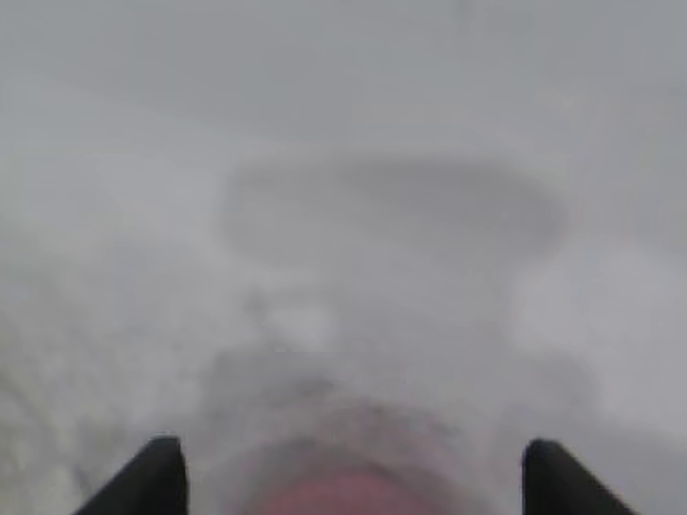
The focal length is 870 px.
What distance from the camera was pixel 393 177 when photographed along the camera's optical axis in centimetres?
21.4

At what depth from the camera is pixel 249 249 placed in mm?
216

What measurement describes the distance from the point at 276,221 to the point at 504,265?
57 mm

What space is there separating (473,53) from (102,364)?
0.391 feet

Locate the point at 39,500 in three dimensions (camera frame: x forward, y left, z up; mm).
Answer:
(217, 75, -60)

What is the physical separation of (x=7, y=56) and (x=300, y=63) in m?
0.07

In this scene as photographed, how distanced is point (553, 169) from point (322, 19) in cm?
6.8

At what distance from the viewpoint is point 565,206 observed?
21.0 cm

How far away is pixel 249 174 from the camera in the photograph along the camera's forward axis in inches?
8.53

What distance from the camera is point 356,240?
214 millimetres

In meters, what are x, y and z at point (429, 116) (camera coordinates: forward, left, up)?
(0.214, -0.021, 0.035)

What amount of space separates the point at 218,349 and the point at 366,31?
0.09m

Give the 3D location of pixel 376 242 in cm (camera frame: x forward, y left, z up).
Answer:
(21.3, -0.8, 0.4)

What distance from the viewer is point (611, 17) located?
212 mm

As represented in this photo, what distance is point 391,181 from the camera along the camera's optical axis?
8.42 inches

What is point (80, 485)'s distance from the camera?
0.22 m

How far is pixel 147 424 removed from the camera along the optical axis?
0.22 meters

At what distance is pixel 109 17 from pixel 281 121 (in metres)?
0.05
